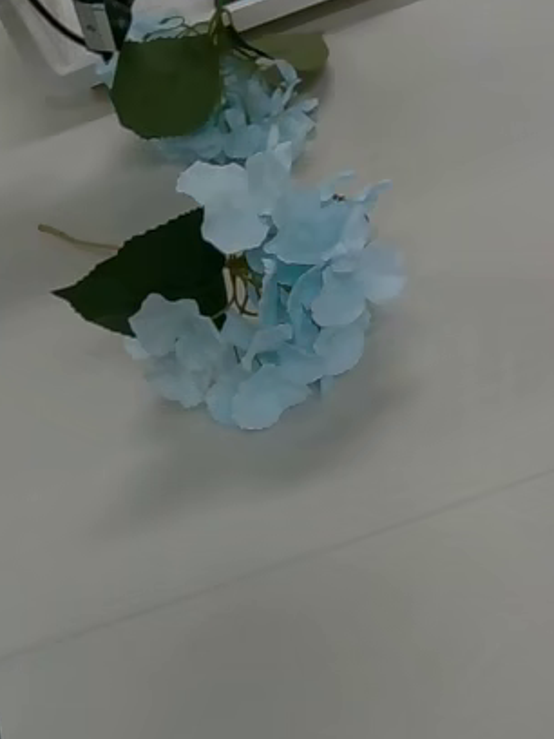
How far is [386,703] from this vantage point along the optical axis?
1.039 feet

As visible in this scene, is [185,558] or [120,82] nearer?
[185,558]

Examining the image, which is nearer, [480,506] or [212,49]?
[480,506]

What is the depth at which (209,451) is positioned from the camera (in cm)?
41.2

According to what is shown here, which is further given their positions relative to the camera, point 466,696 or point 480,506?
point 480,506

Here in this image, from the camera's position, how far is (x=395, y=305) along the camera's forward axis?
43.7 cm

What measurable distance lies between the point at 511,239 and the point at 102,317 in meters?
0.256

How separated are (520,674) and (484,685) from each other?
0.017 m

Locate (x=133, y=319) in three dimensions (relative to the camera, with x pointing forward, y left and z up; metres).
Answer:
(0.359, 0.072, 0.025)

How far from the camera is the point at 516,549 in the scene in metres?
0.339

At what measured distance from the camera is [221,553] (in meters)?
0.375

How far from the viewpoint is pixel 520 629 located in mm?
320

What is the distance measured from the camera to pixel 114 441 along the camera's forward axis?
432 mm

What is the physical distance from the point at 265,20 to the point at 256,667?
1.718ft

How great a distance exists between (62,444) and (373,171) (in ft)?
0.931

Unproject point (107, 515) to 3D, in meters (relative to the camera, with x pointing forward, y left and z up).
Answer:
(0.404, 0.095, -0.082)

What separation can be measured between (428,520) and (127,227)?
0.320 m

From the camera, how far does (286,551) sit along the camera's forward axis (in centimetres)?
36.7

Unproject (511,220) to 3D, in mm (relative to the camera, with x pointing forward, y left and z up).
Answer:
(452, -151, 96)

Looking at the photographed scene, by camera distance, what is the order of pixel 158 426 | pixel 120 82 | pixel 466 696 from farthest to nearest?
1. pixel 120 82
2. pixel 158 426
3. pixel 466 696

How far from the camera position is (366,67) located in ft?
1.899

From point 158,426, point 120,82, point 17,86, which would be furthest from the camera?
point 17,86

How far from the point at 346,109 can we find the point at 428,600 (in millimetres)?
383
